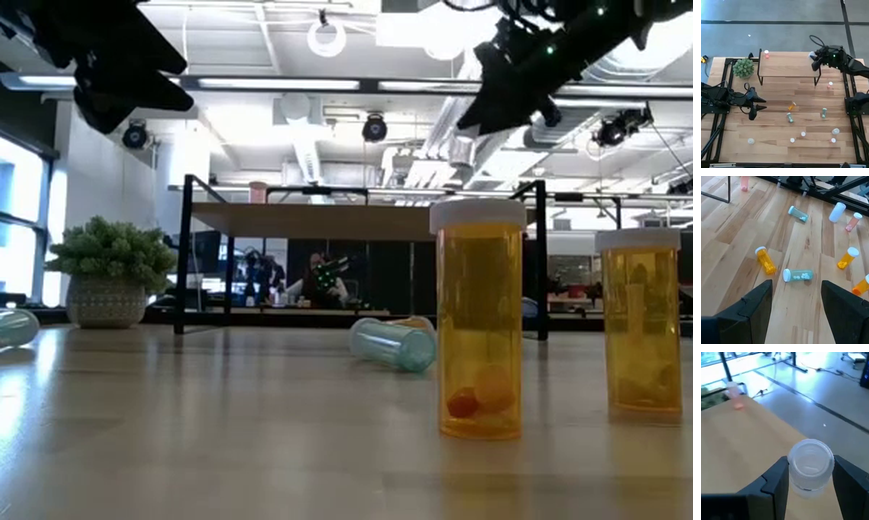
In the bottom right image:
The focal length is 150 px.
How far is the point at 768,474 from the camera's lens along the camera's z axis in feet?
0.25

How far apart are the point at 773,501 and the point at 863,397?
2.44 meters

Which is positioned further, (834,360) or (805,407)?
(834,360)

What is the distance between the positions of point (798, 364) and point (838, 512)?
3.30 meters

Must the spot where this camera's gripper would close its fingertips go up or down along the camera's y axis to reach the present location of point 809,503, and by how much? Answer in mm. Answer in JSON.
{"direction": "down", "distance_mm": 73}

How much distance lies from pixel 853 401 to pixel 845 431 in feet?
2.19

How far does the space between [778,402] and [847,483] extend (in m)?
2.12

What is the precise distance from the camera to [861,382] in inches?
92.38

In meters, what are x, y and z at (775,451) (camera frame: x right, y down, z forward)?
(-0.016, 0.027, 0.270)

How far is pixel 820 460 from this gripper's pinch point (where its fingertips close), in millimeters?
8

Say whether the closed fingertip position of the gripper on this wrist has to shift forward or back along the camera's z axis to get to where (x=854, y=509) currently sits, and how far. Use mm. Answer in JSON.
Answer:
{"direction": "back", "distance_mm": 41}

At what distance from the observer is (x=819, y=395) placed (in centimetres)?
222.0

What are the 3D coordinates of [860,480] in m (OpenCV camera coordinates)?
(0.035, 0.020, 0.066)

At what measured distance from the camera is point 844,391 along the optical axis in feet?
7.42

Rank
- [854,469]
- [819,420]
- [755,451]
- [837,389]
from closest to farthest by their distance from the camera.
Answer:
[854,469] → [755,451] → [819,420] → [837,389]

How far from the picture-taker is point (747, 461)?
26.0cm

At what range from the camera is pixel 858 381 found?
8.141ft

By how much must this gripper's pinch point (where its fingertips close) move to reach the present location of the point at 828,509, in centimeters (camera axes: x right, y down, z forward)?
(3.9, 7.8, 8.4)

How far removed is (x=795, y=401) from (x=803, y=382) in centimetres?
60.2

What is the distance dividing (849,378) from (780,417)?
5.080 ft

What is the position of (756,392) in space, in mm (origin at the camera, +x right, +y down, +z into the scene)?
(-436, -671, 2356)

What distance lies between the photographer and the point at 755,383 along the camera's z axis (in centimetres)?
258.9

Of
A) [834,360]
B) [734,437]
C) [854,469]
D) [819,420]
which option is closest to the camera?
[854,469]

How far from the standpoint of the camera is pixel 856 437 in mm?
1576

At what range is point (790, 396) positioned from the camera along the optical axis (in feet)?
7.31

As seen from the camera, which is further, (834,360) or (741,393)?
(834,360)
